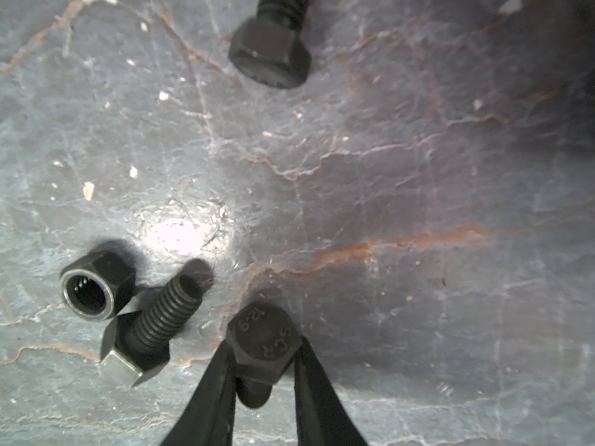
Could you work out how the black screw @ [164, 318] must move to reach the black nut @ [96, 282], in terms of the camera's left/right, up/down and forward/back? In centimetres, please.
Left 2.2 centimetres / up 1.1 centimetres / forward 0.0 centimetres
Would you say the black nut is closer to the viewer than the black hex-head steel bolt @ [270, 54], or farther from the viewer?
Farther
Compared to the black hex-head steel bolt, which way vertically is the black nut in the image, down or up?
Down
The black screw is the target. Which way does the black hex-head steel bolt have to move in the image to reach it, right or left?
Left
